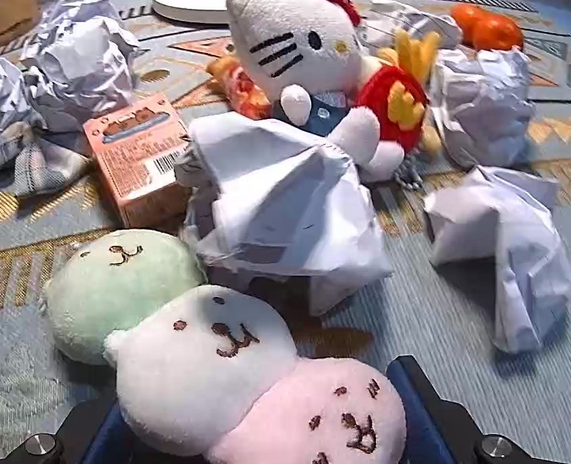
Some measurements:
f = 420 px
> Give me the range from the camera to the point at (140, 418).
about 3.2 inches
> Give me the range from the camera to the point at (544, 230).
about 4.9 inches
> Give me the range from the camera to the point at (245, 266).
about 3.9 inches
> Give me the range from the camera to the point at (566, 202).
about 7.0 inches
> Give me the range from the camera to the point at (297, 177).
about 3.9 inches
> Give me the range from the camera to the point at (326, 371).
about 3.7 inches
